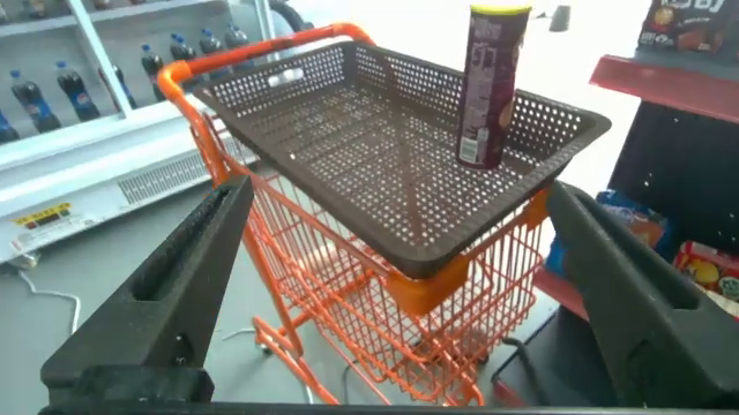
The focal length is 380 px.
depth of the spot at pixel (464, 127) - 482 mm
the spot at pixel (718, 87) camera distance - 411 mm
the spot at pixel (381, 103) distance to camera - 639 mm
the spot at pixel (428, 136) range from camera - 573 mm
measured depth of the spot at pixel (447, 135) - 576 mm
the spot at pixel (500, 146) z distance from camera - 500 mm
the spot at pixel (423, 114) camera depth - 610 mm
